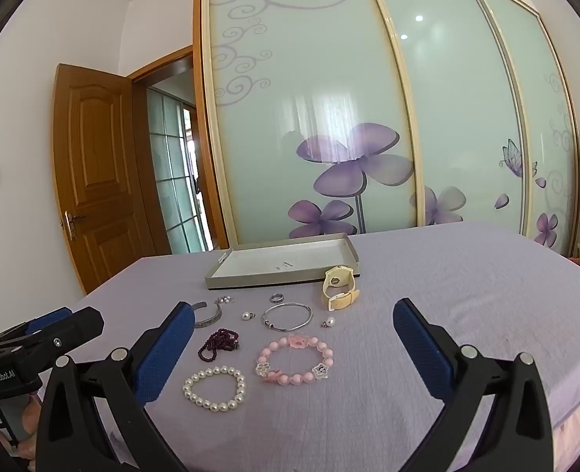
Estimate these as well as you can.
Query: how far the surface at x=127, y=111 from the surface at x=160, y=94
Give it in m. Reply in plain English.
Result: A straight line from the surface at x=127, y=111 to the surface at x=160, y=94 would be 0.873 metres long.
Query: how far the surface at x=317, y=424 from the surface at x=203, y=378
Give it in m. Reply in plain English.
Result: A straight line from the surface at x=317, y=424 to the surface at x=203, y=378 would be 0.142 metres long.
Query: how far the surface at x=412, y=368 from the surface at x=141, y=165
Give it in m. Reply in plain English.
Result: A straight line from the surface at x=412, y=368 to the surface at x=141, y=165 would be 2.130 metres long.
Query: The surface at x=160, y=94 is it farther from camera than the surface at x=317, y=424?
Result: Yes
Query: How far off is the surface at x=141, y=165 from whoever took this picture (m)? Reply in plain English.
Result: Relative to the camera, the surface at x=141, y=165 sits at a depth of 1.658 metres.
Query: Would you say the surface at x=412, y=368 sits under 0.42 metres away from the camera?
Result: Yes
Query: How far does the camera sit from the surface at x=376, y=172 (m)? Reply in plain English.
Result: The distance between the lens and the surface at x=376, y=172 is 0.907 metres.
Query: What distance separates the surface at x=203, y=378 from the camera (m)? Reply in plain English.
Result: The z-distance from the camera to the surface at x=203, y=378 is 0.230 metres.
